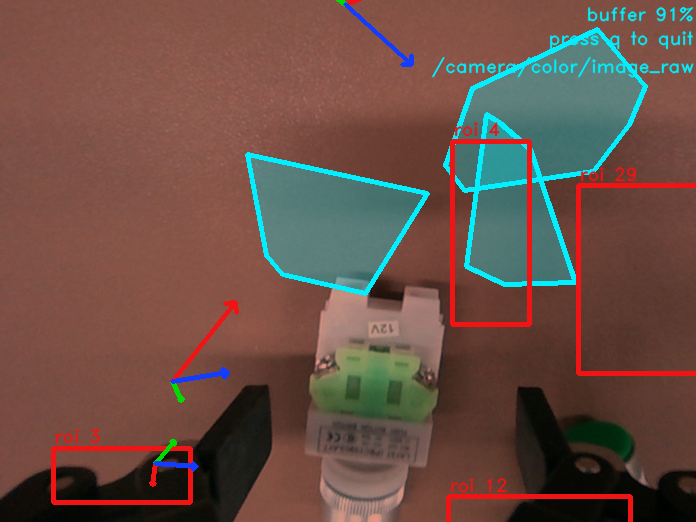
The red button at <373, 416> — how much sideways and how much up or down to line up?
Left by 0.004 meters and up by 0.010 meters
